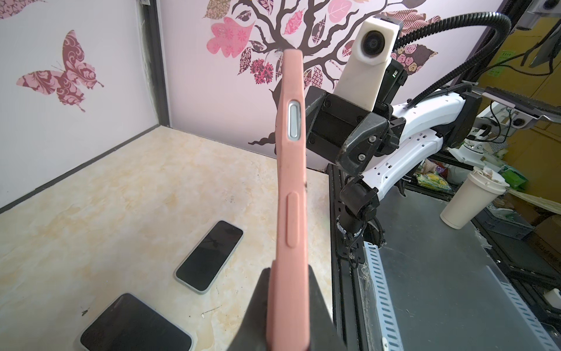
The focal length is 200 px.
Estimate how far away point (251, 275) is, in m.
0.41
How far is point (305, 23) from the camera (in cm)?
61.1
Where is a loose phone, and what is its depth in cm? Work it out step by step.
Pixel: (209, 255)
Edges: (196, 246), (224, 265)
Size in the image = sqrt((224 - 196)**2 + (265 - 246)**2) = 34 px
Physical size ~ 7.4 cm
Depth = focal length * physical size / size in the image = 200 * 7.4 / 34 = 43.5 cm
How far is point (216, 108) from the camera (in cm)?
79.9
